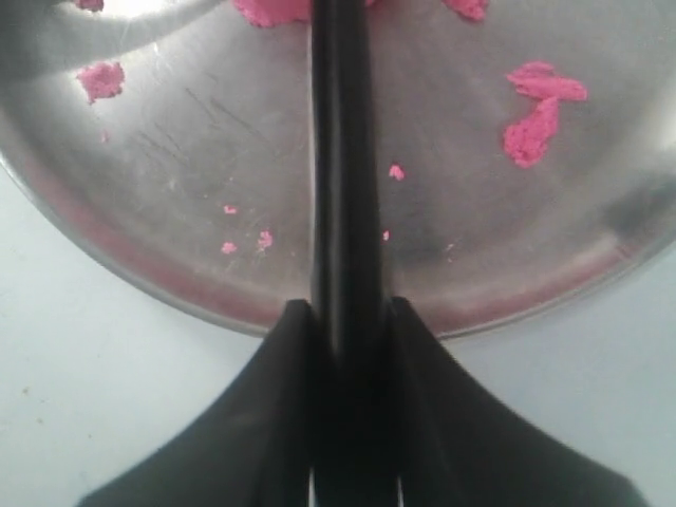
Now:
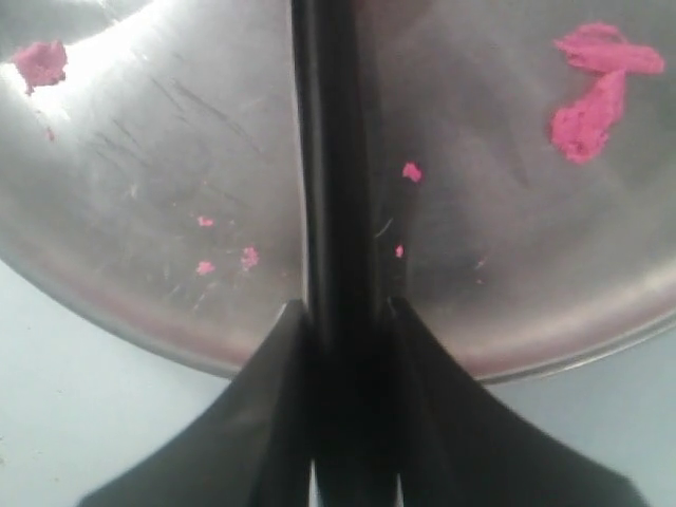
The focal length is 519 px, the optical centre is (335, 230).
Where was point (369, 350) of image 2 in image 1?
on the gripper
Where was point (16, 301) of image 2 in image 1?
[69, 279]
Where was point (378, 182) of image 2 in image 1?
[377, 186]
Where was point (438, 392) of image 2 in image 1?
on the gripper
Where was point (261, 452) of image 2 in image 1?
on the gripper
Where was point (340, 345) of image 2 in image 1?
on the gripper
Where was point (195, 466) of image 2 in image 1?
on the gripper
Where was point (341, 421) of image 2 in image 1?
on the gripper
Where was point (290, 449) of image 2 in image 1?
on the gripper
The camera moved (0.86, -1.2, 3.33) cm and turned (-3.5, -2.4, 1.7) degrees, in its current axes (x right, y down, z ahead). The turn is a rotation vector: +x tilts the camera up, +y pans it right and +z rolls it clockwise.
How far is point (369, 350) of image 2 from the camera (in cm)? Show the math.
Same point in image 1: it moves with the camera, so can't triangulate
Depth ~ 9.4 cm
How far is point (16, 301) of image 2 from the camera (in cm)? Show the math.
Same point in image 1: (69, 279)
Lens distortion: small
Without the rotation = (69, 279) rotated by (3.5, 2.4, -1.7) degrees = (98, 254)
Disparity in x = 98 - 16 = 82 px
Pixels from centre = 98 - 335 = -237 px
Depth = (focal length * move right - pixels from centre * move ahead) / disparity = (519 * 0.86 - (-237) * 3.33) / 82 = (446.34 - (-789.21)) / 82 = 1235.55 / 82 = 15.1 cm
